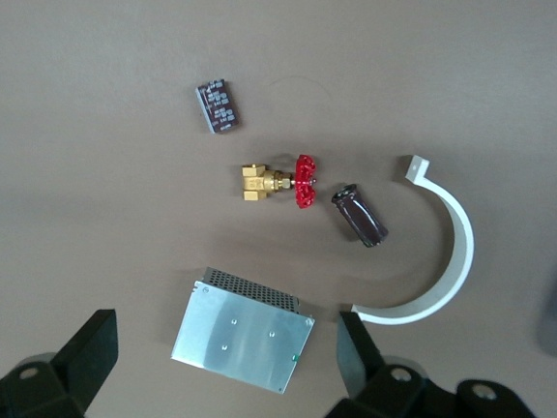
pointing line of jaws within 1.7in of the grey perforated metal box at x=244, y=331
no

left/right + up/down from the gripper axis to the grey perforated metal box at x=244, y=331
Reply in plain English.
You'd move 0.1in right and 4.1in down.

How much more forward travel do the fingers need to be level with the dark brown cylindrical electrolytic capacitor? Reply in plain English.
8.3in forward.

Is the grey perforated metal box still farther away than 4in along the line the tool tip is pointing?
yes

